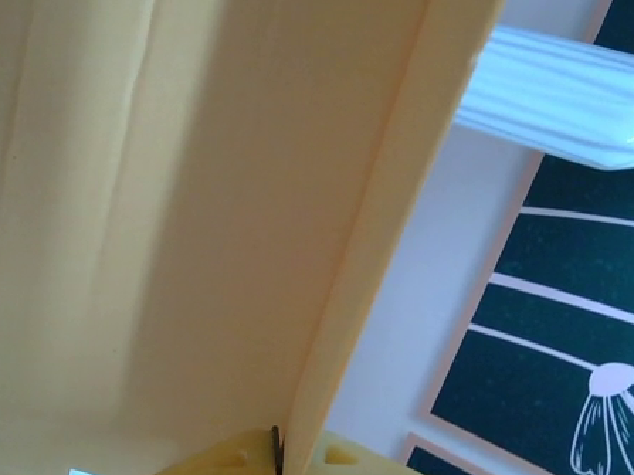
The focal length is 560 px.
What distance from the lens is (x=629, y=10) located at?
19.82 inches

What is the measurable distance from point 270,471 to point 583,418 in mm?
569

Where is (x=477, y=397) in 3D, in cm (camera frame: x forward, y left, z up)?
(59.0, -16.5, -16.6)

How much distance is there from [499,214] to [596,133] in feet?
0.859

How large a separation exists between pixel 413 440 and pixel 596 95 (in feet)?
1.440

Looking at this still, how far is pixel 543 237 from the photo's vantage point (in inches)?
21.62

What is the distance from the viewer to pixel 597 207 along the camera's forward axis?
0.531 meters

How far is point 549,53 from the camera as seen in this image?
30.7 centimetres

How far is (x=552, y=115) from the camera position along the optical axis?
30.5 centimetres

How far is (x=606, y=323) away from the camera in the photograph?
541 mm

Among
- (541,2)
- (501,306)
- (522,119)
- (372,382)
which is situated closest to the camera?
(522,119)

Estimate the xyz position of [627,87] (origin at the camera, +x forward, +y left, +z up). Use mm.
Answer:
(292, -153, 74)

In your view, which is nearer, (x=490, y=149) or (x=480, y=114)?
(x=480, y=114)

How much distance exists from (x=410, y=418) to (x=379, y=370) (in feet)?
0.204

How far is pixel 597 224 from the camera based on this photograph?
53.3 cm

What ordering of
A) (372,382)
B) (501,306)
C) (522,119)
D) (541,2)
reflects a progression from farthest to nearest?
(372,382) → (501,306) → (541,2) → (522,119)

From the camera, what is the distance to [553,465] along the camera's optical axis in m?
0.573

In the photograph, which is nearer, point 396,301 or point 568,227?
point 568,227

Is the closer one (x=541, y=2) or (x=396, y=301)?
(x=541, y=2)

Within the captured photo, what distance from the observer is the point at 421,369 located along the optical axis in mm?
605

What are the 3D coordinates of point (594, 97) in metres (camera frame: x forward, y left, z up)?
(0.296, -0.140, 0.071)

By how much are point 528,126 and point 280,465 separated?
28.1 cm

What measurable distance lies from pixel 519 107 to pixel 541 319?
31.0 centimetres
